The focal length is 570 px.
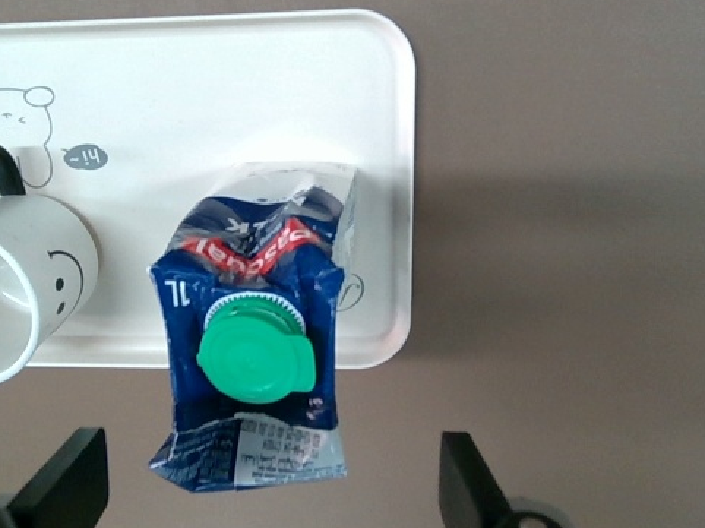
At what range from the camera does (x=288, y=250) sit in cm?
17.6

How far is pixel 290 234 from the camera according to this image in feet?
0.593

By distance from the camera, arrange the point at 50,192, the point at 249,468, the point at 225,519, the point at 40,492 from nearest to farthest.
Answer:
the point at 40,492 → the point at 249,468 → the point at 50,192 → the point at 225,519

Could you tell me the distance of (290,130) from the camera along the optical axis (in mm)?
334

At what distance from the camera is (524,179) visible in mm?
345

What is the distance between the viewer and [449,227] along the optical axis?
1.164 feet

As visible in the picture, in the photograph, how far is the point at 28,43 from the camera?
0.316m

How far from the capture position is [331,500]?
0.421 meters

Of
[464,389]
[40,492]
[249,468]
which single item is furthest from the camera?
[464,389]

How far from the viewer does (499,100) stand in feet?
1.083

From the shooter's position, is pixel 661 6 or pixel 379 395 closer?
pixel 661 6

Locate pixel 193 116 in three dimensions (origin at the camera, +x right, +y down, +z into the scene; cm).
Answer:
(-9.5, -8.9, 33.1)

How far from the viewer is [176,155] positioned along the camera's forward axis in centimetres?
33.9

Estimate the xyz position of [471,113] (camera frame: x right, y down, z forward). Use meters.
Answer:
(0.069, -0.088, 0.332)

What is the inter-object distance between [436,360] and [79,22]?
303 mm

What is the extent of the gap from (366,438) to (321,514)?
2.94 inches

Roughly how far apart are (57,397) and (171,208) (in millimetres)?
170

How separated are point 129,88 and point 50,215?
0.089 m

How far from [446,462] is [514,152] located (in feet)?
0.784

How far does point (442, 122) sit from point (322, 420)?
21.6 centimetres

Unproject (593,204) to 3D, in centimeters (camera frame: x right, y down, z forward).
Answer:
(14.5, -3.7, 35.0)

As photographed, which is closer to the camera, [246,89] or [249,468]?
[249,468]

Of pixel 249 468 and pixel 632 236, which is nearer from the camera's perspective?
pixel 249 468
